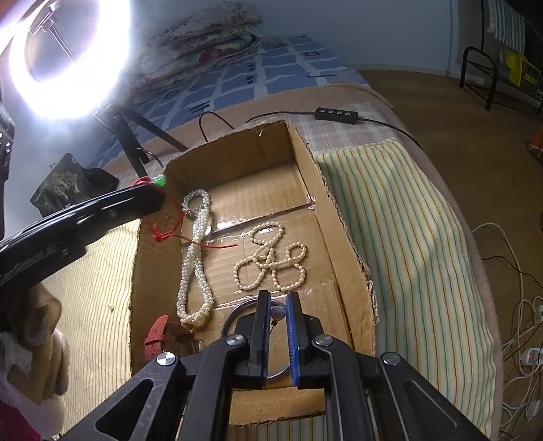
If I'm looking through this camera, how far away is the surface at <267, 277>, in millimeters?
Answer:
197
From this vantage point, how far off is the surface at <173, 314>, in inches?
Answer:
7.4
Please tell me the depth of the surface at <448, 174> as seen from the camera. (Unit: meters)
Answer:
0.610
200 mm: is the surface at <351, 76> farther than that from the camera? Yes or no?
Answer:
yes
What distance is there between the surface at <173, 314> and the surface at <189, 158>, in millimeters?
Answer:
179
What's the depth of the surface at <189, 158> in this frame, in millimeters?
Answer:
252
